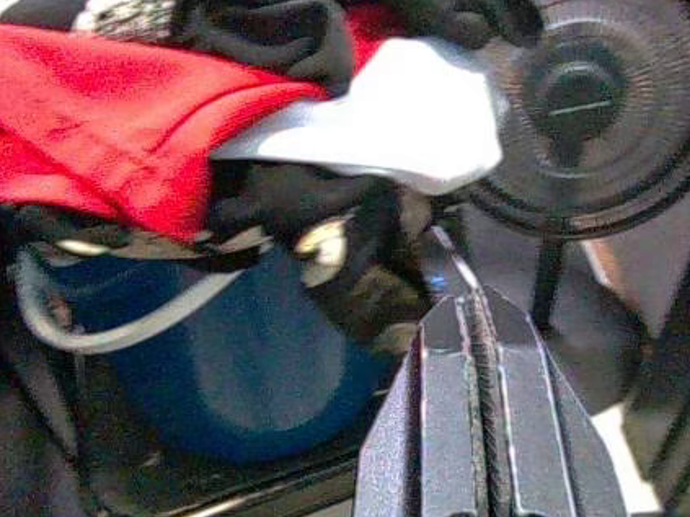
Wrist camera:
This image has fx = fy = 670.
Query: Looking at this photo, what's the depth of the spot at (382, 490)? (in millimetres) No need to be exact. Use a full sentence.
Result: As far as I can tell, the spot at (382, 490) is 74 millimeters from the camera.
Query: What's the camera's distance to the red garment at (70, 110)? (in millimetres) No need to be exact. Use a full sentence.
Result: The depth at the red garment at (70, 110) is 276 millimeters.
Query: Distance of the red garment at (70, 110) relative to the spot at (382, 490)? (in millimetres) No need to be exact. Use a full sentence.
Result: The spot at (382, 490) and the red garment at (70, 110) are 248 millimeters apart.
